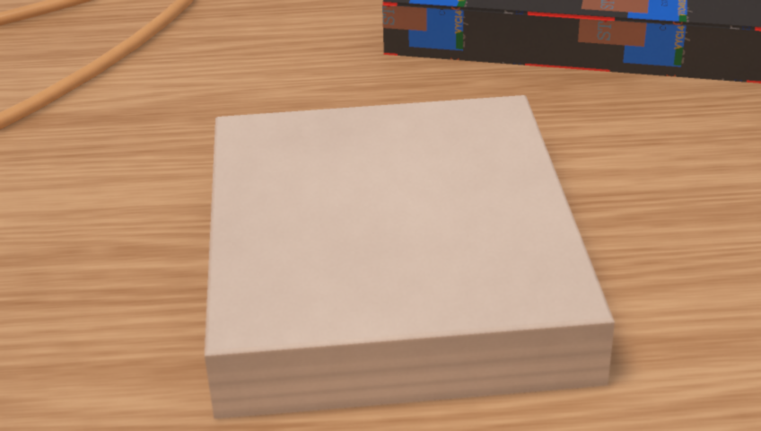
Operator: Given the box near [395, 260] and the spot at [400, 22], return the one closer to the camera. Answer in a sentence.
Robot: Of the spot at [400, 22] and the box near [395, 260], the one nearer the lens is the box near [395, 260].
Operator: Is the spot at [301, 115] farther from the camera than the spot at [424, 66]? Reply YES or NO.
Robot: NO.
Operator: How far off is the spot at [312, 360] from whoever took this picture? Answer in a sentence.
Robot: Judging by eye, the spot at [312, 360] is 276 mm from the camera.
Operator: From the camera, how far is the spot at [328, 383]? Answer in a sentence.
Robot: In camera coordinates, the spot at [328, 383] has a depth of 281 mm.
